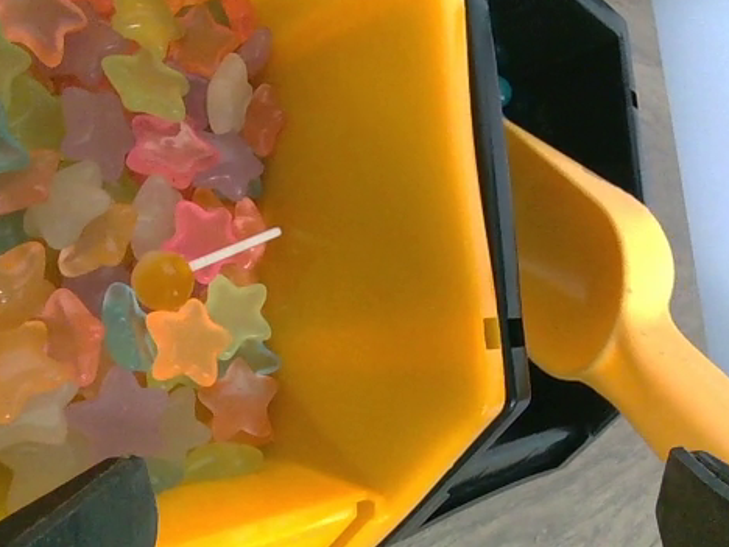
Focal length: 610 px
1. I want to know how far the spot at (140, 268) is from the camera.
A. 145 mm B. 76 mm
A
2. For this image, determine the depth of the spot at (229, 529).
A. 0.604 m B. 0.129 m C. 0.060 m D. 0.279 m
B
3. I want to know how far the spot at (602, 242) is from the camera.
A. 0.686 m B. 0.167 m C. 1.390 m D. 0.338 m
B
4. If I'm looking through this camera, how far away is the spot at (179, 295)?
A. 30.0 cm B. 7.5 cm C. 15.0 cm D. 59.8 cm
C
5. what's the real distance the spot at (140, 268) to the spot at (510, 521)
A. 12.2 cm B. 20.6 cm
B
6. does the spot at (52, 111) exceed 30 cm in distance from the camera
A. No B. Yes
A
